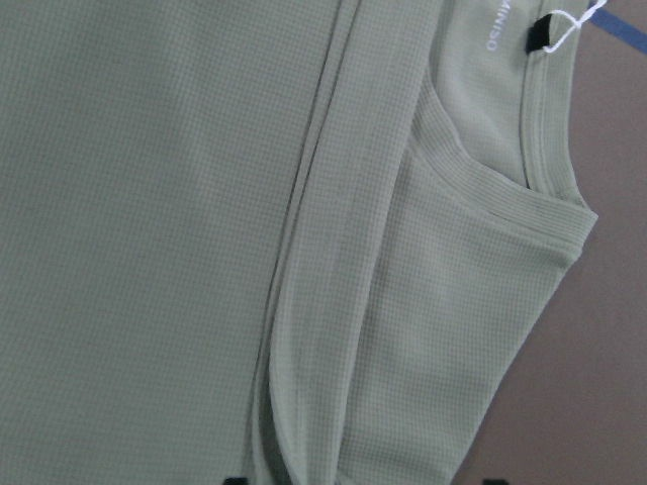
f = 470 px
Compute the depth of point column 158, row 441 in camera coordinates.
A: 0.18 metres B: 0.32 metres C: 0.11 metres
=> A
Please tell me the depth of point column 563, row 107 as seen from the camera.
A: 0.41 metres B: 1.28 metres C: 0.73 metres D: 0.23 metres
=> D
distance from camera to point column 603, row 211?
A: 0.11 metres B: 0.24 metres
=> B
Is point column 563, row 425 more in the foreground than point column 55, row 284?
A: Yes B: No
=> B
